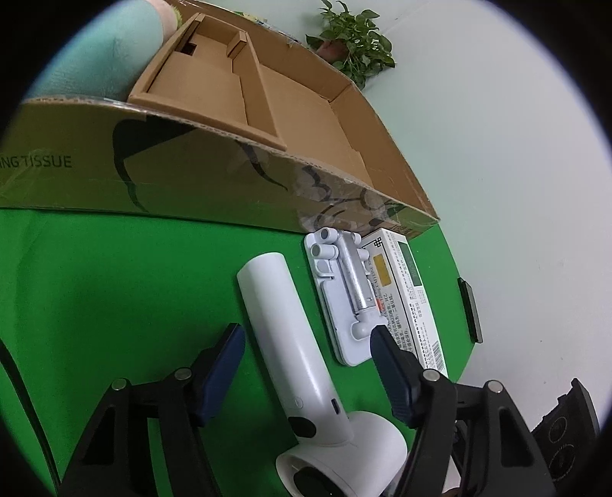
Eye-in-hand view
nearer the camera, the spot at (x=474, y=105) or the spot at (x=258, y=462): spot at (x=258, y=462)
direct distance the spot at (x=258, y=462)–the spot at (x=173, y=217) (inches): 6.0
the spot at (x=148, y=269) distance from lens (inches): 4.1
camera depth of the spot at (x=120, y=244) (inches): 3.8
